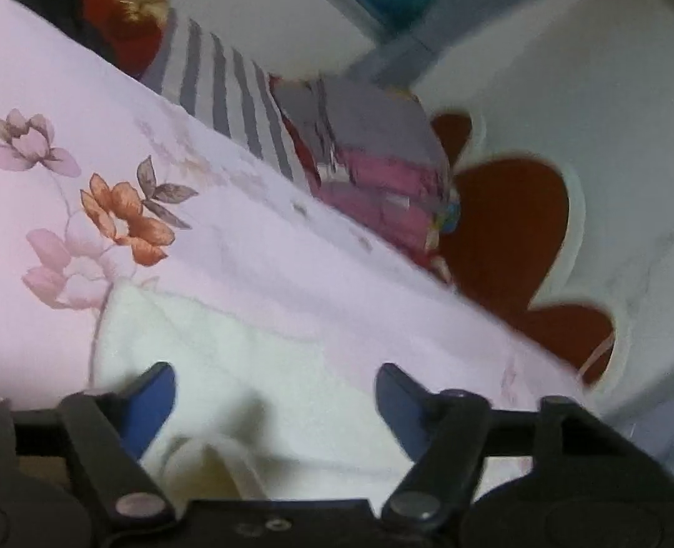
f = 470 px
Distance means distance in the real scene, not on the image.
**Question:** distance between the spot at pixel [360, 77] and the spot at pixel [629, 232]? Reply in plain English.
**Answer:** The spot at pixel [360, 77] and the spot at pixel [629, 232] are 1.16 metres apart.

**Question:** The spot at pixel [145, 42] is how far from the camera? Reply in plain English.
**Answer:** The spot at pixel [145, 42] is at a depth of 0.81 metres.

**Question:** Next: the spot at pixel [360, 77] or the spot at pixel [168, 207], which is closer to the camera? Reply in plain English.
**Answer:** Checking the spot at pixel [360, 77] against the spot at pixel [168, 207], the one with less depth is the spot at pixel [168, 207].

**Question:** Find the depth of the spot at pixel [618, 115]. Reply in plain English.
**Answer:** The distance between the lens and the spot at pixel [618, 115] is 1.41 metres.

